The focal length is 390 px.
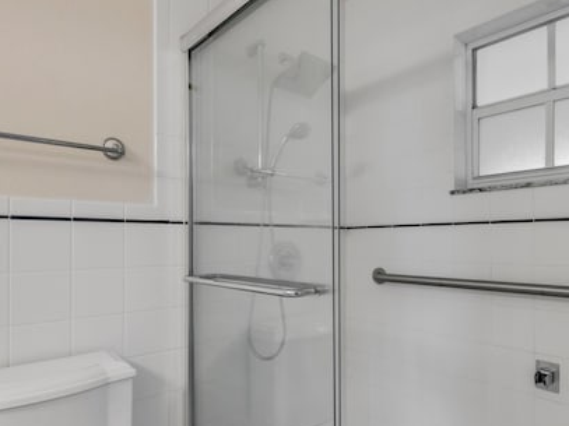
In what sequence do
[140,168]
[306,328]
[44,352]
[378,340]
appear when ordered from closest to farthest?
[306,328]
[44,352]
[140,168]
[378,340]

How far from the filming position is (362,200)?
77.9 inches

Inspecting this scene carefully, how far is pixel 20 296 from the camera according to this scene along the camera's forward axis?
1135 millimetres

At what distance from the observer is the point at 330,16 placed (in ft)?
2.93

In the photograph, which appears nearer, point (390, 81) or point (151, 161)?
point (151, 161)

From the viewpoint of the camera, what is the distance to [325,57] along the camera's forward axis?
0.90 meters

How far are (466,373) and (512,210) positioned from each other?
66 cm

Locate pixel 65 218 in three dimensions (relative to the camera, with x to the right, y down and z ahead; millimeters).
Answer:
(-623, 21, 1206)

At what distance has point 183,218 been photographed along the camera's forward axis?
1428mm

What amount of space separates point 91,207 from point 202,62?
1.96 feet

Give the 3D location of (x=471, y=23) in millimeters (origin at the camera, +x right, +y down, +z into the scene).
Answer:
(736, -738, 1530)

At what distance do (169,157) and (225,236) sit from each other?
38cm

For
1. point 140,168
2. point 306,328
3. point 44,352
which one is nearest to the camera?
point 306,328

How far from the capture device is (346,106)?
83.9 inches

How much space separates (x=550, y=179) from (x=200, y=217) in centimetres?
120

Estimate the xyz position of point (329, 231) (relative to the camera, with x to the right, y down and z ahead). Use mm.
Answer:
(101, 41, 859)

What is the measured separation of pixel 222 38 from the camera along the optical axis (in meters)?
1.29

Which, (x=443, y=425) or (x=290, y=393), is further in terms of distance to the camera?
(x=443, y=425)

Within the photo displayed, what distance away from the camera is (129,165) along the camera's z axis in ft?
4.39

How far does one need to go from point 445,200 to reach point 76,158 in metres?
1.31

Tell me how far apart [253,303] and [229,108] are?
0.59 meters

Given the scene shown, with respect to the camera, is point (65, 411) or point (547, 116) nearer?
point (65, 411)

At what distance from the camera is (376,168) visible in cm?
191
